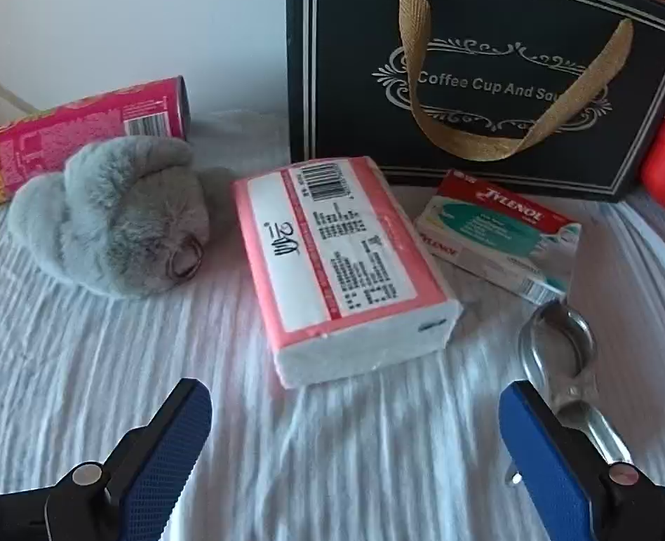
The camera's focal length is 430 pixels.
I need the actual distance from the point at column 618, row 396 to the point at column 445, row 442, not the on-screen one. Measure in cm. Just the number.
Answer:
11.4
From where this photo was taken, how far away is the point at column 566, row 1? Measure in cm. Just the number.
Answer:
19.0
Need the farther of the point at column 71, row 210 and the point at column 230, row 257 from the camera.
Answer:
point at column 230, row 257
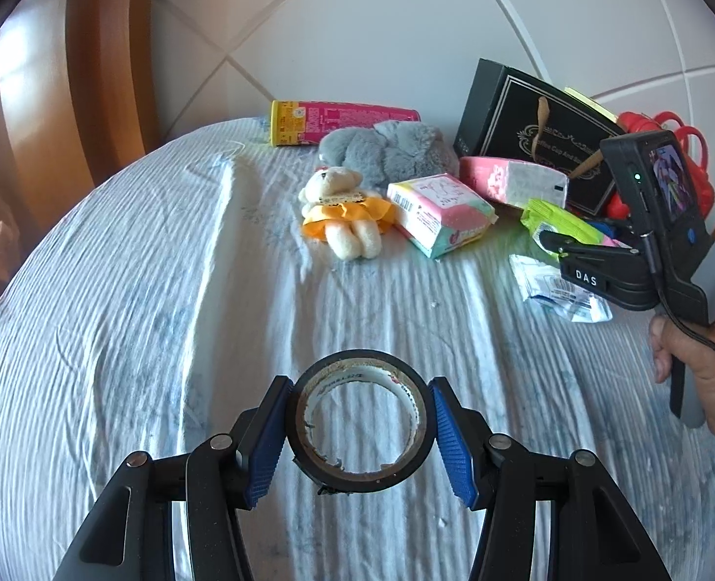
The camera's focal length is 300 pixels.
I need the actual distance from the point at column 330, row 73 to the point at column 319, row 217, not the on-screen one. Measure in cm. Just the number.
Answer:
34.1
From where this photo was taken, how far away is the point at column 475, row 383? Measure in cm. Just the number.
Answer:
19.3
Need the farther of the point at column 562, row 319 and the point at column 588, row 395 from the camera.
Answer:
point at column 562, row 319
